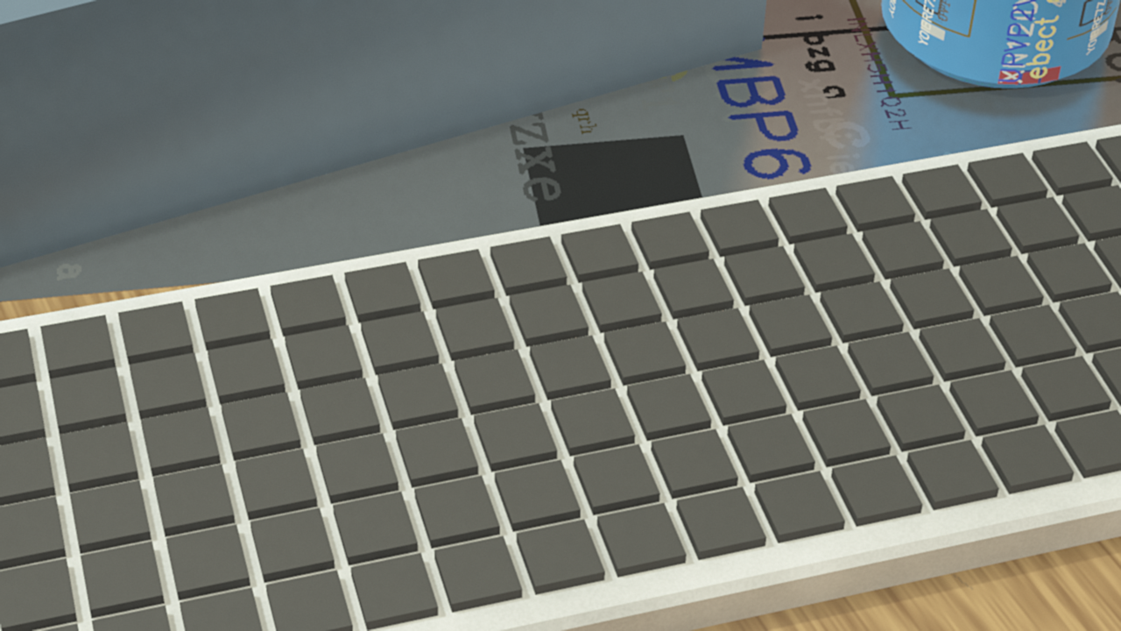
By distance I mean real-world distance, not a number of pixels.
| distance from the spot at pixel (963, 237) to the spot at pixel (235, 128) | 7.6 in |
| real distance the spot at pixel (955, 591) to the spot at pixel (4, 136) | 10.2 in |
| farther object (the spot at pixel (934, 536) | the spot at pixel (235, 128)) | The spot at pixel (235, 128) |
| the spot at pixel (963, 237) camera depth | 22.8 in |
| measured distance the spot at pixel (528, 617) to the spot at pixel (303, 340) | 3.9 in |
